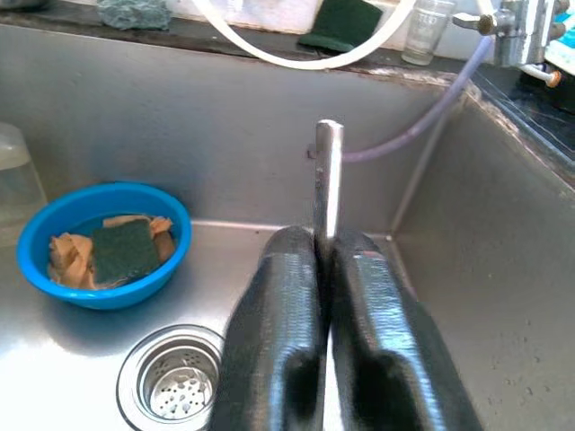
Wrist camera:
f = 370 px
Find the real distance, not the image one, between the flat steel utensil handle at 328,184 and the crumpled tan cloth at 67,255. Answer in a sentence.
distance from the flat steel utensil handle at 328,184 to the crumpled tan cloth at 67,255 is roughly 38.3 centimetres
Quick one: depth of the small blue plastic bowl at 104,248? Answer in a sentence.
The estimated depth of the small blue plastic bowl at 104,248 from the camera is 39.2 centimetres.
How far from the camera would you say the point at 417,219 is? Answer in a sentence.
The point at 417,219 lies at roughly 43.5 centimetres from the camera.
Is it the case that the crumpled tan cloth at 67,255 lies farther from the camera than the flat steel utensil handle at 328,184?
yep
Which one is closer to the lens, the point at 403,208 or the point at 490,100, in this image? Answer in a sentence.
Of the point at 403,208 and the point at 490,100, the shallower in depth is the point at 490,100.
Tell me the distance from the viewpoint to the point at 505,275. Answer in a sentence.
The z-distance from the camera to the point at 505,275 is 28.9 centimetres.
